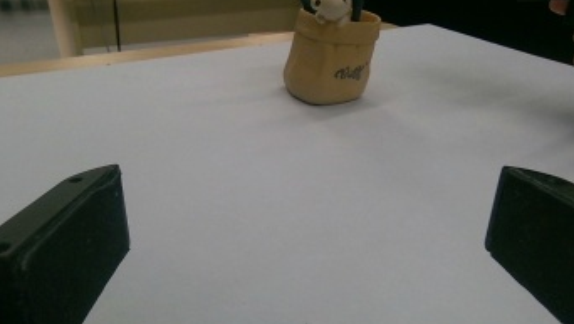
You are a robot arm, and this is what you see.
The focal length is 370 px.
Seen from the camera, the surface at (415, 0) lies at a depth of 137.8 cm.
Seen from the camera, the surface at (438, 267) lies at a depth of 19.9 cm.
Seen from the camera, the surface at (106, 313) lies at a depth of 15.2 cm.
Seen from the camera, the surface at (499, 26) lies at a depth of 117.7 cm.
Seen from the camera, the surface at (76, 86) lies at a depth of 33.1 cm.
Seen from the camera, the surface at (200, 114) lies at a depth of 31.3 cm.
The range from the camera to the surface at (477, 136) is 33.8 cm.
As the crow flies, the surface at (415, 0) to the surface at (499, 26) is 32.4 cm.
